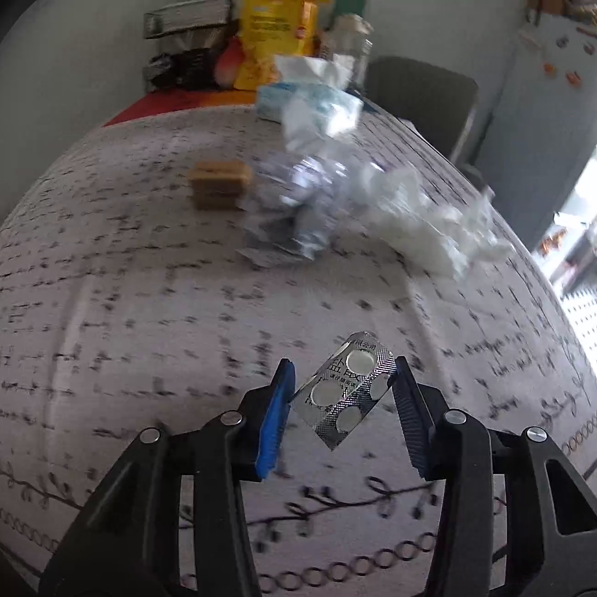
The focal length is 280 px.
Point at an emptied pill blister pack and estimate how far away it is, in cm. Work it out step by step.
Position in the image: (345, 388)
Edges: (323, 364), (370, 410)
Size in pixels = sqrt((370 - 323)^2 + (410 - 364)^2) = 66 px
Real size: about 2.4 cm
Distance = focal length * real size / size in pixels = 280 * 2.4 / 66 = 10.2 cm
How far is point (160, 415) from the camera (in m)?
0.106
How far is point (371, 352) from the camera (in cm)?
10.5
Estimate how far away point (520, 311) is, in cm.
19.9
